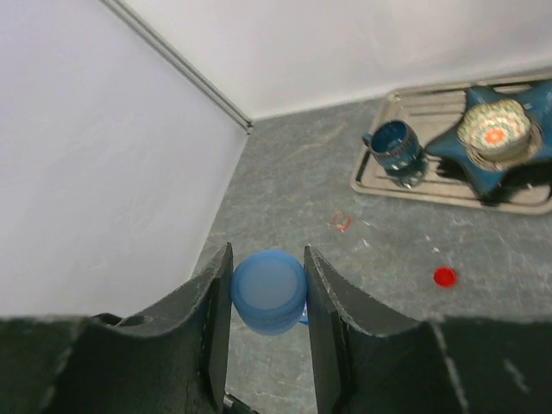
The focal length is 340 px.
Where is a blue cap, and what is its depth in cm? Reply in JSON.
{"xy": [269, 280], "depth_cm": 13.3}
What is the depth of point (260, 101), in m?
0.993
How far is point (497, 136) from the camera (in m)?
0.529
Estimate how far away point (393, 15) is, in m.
0.614
